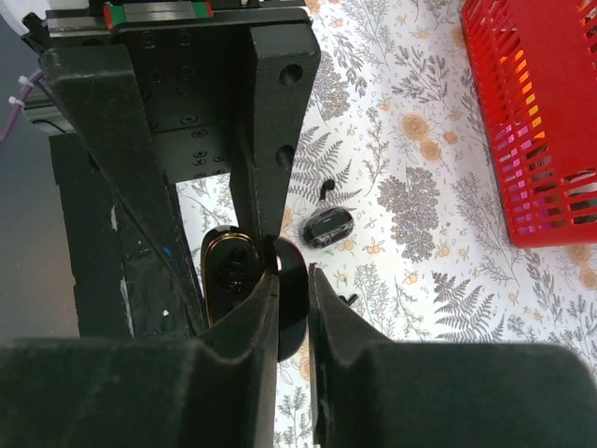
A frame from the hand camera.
Distance from camera: which is greater, the spot at [451, 121] or the spot at [259, 364]?
Options: the spot at [259, 364] | the spot at [451, 121]
the spot at [451, 121]
Distance from camera: which is greater, the spot at [277, 236] or the spot at [34, 97]?
Options: the spot at [34, 97] | the spot at [277, 236]
the spot at [34, 97]
Checking: how far is the spot at [277, 236] from the spot at [451, 121]?
Options: 47 centimeters | 226 centimeters | 103 centimeters
47 centimeters
At what distance from the camera does the spot at [364, 115] appear?
Options: 32 centimeters | 51 centimeters
51 centimeters
